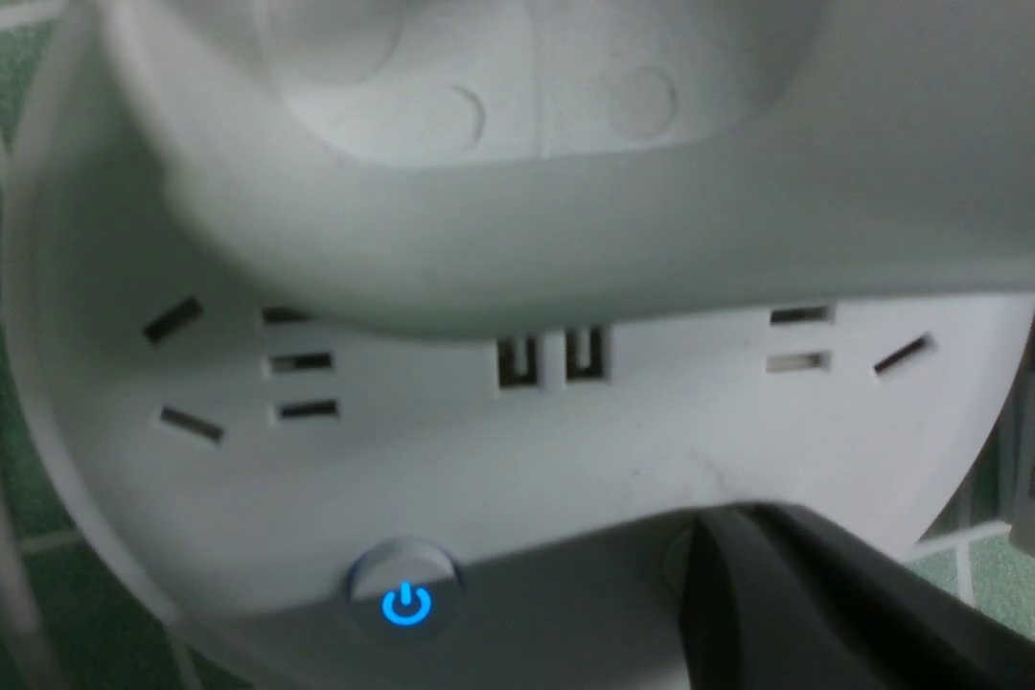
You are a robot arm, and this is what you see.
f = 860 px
<question>How far is the plain round button at pixel (406,592) from where the picture was taken (centimeters)?</question>
<answer>~11.4 cm</answer>
<question>Would you mind estimating how wide the plain round button at pixel (406,592) is (centimeters)?</question>
<answer>~1.5 cm</answer>
